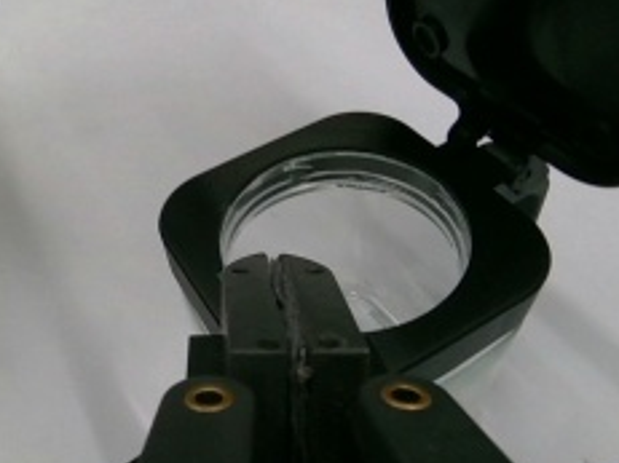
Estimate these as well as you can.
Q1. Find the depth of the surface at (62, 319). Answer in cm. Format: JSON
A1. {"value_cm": 21.7}

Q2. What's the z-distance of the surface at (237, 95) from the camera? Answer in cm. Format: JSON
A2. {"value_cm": 31.2}

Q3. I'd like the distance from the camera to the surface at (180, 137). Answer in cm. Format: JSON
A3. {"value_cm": 29.0}

